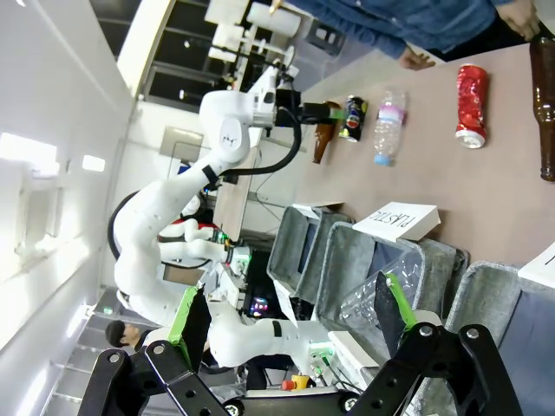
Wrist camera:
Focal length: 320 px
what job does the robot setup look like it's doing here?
sorting recyclables into bins
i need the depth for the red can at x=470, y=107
379 mm
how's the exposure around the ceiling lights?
The ceiling lights are blown out to white, while the table area is still clearly visible.
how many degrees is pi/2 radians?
90 degrees
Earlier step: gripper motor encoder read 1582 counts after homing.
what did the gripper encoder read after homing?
It read 1582 counts after homing.
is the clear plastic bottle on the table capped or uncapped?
capped, with a blue cap
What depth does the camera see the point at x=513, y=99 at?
330 mm
